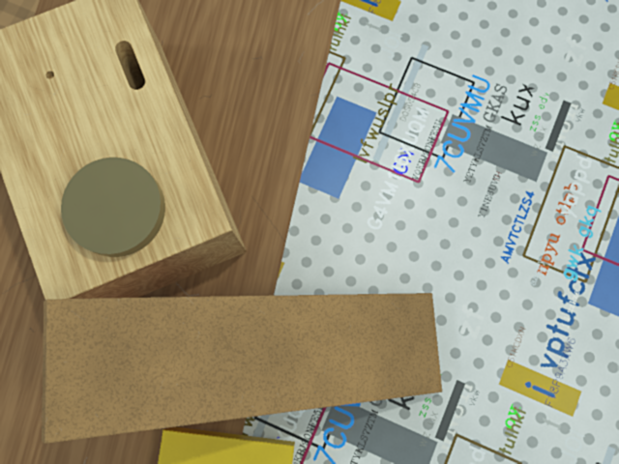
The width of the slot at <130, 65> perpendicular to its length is 1.0 cm.
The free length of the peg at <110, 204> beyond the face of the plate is 1.1 cm.
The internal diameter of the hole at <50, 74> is 0.5 cm.
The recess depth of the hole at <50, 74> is 0.6 cm.
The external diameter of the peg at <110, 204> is 5.3 cm.
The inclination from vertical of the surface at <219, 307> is 59°.
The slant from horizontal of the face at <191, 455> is 0°.
